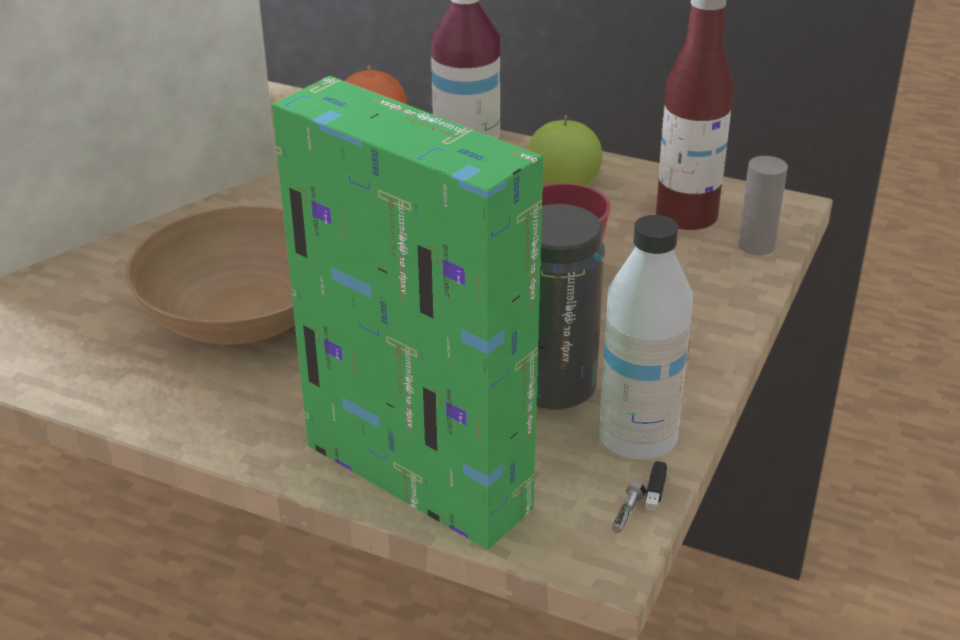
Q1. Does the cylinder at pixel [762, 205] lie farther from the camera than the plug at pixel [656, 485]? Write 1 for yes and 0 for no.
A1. 1

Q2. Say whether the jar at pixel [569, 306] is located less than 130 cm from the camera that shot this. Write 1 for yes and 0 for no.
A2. 1

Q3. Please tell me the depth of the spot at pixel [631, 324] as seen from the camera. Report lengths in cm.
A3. roughly 92.4 cm

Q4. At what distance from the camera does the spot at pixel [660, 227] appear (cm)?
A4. roughly 90.6 cm

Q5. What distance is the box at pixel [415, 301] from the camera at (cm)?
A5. roughly 83.7 cm

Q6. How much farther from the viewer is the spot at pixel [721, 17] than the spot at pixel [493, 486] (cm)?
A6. roughly 26.3 cm

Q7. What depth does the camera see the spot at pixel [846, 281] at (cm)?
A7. roughly 168.7 cm

